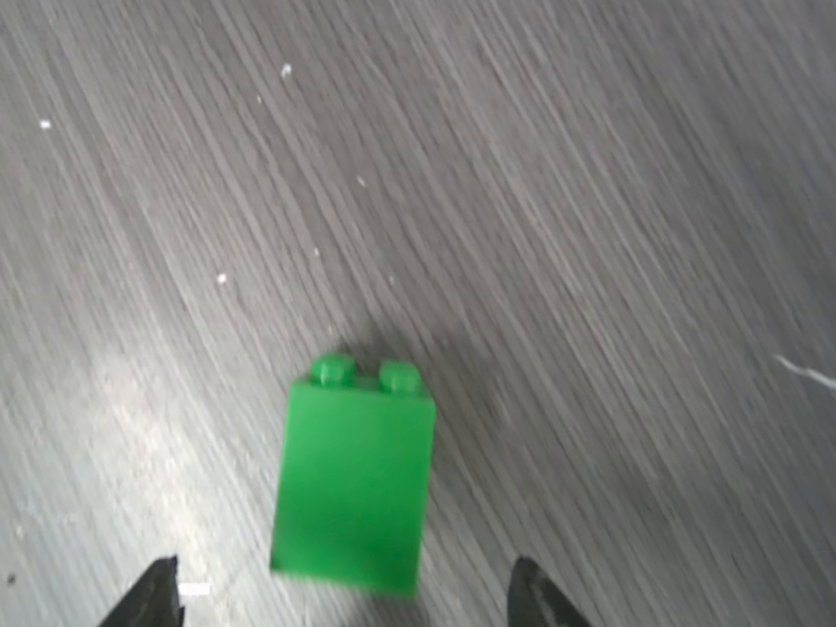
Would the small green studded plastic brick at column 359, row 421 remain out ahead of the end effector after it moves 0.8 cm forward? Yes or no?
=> Yes
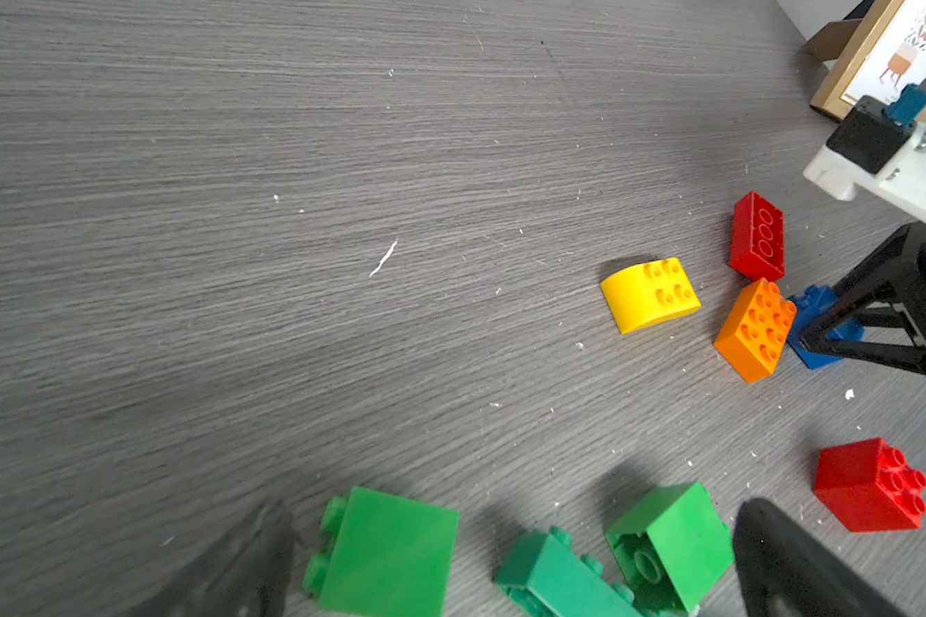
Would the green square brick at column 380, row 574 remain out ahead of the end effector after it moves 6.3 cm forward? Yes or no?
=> No
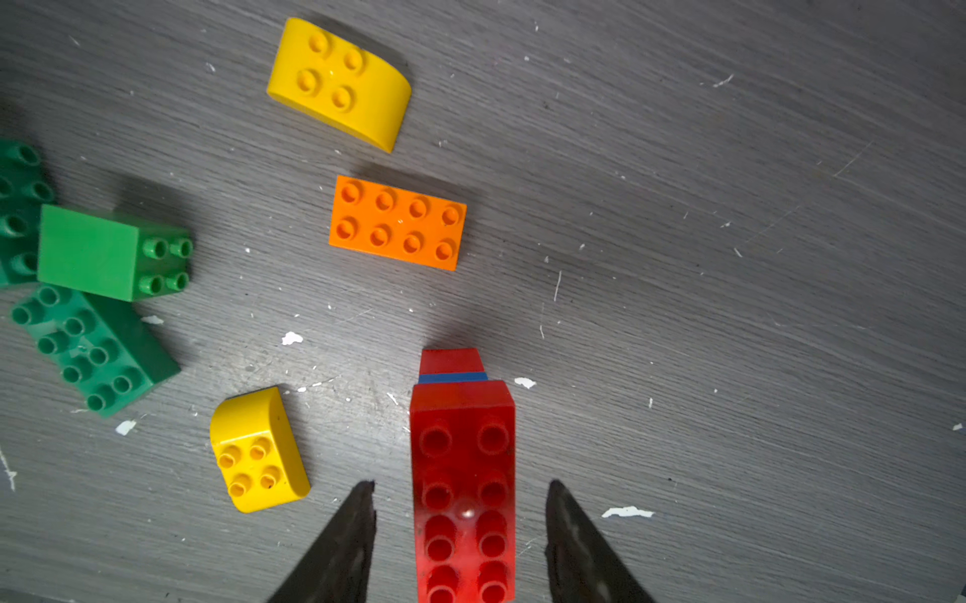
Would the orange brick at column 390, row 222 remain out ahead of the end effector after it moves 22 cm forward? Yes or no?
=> No
